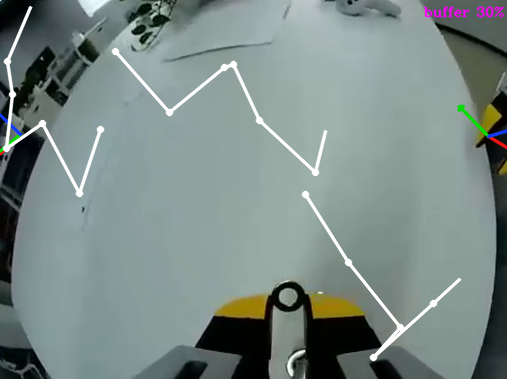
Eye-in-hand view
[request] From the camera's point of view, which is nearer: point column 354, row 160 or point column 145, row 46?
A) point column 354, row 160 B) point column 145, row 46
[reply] A
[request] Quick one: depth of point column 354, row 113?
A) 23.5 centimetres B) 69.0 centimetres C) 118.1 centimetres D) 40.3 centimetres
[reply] A
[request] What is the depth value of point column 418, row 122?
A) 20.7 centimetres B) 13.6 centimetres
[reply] A
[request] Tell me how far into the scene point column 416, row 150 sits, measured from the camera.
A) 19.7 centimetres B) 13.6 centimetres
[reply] A
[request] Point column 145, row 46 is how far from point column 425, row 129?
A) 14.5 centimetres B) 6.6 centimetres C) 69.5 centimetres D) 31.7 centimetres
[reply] C
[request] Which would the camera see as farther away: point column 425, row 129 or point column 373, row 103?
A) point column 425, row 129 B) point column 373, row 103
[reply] B
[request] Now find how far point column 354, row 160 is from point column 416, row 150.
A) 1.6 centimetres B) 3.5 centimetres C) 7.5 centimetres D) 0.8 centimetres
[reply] C
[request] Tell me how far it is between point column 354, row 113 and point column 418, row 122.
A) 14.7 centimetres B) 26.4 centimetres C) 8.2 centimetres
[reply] C
